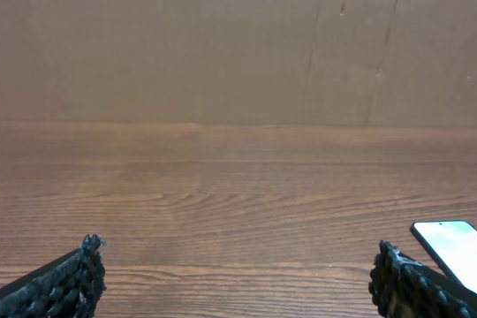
1. Where's the phone relative to you, gripper frame, all three ways?
A) 24.8 cm left, 16.1 cm up and 15.7 cm forward
B) 24.8 cm right, 16.1 cm down and 15.7 cm forward
C) 24.8 cm right, 16.1 cm up and 15.7 cm forward
D) 24.8 cm left, 16.1 cm down and 15.7 cm forward
B
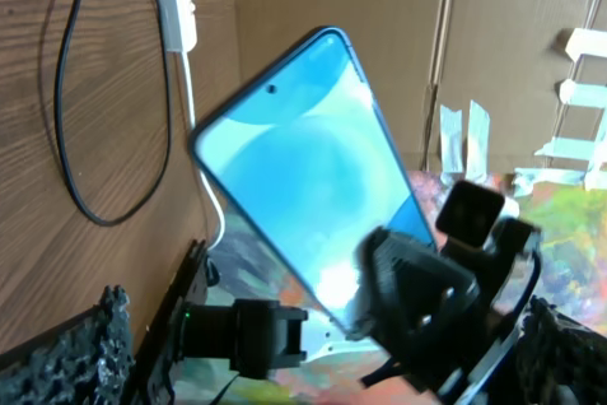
2. Where's the phone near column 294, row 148 relative to you, gripper frame, all three ways in centimetres?
1.4 cm left, 1.0 cm up and 8.2 cm forward
